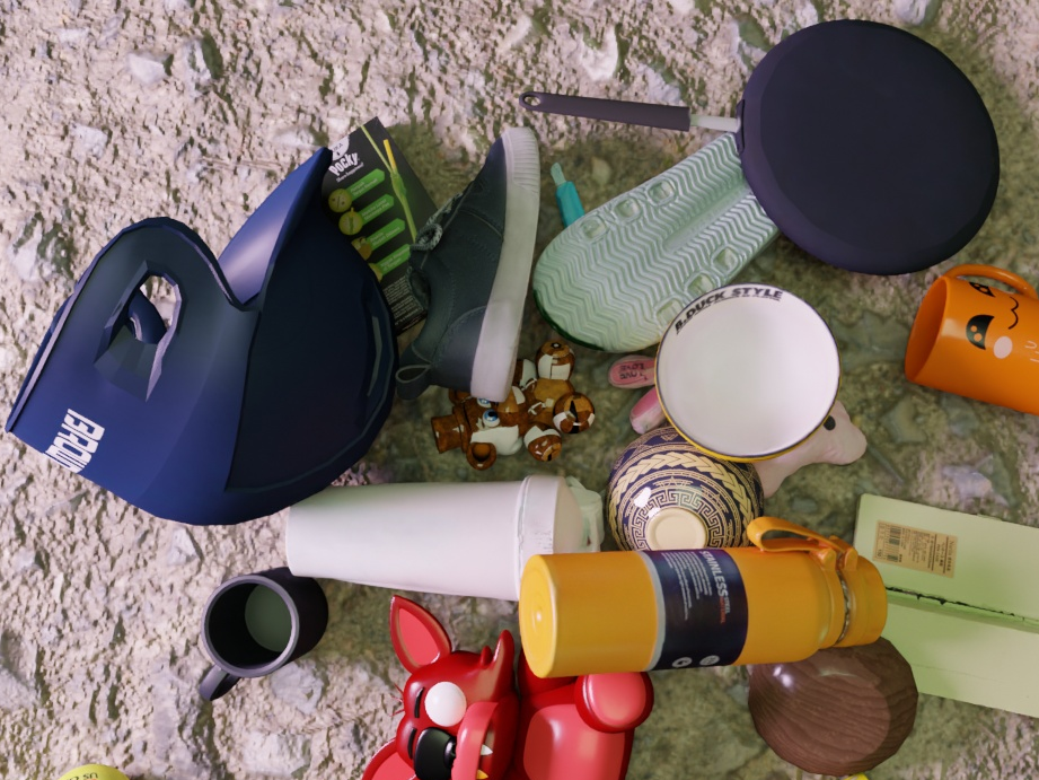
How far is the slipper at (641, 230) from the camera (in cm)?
75.5
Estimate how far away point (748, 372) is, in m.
0.66
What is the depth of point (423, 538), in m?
0.69
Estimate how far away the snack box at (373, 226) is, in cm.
79.6
